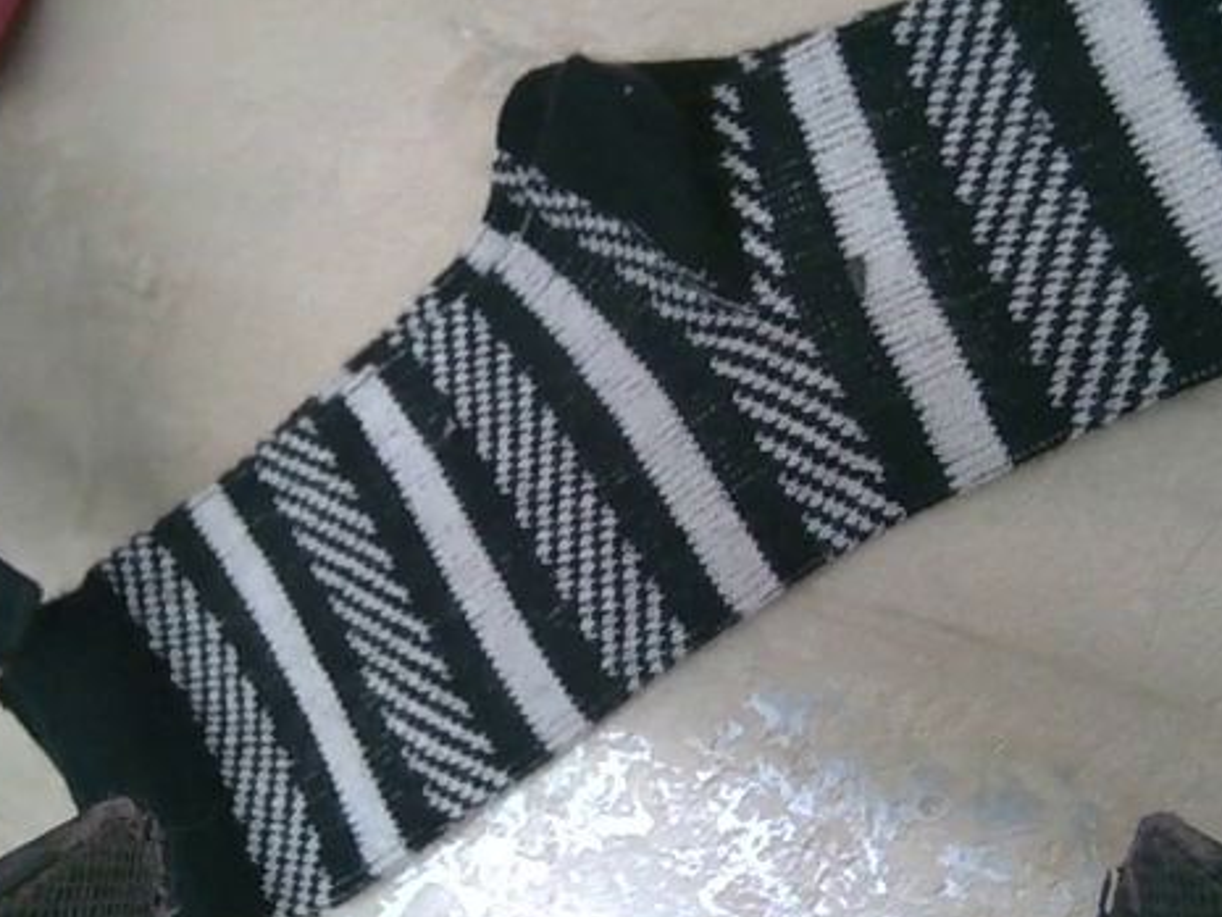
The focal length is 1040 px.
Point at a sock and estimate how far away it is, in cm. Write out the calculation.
Location: (776, 295)
Edge pixels: (572, 61), (835, 555)
Size in the image = sqrt((835 - 572)^2 + (555 - 61)^2) = 560 px
Real size: about 9.8 cm
Distance = focal length * real size / size in the image = 1040 * 9.8 / 560 = 18.2 cm
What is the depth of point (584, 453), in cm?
19.0
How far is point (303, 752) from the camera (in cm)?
20.5
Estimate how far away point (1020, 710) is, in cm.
16.7
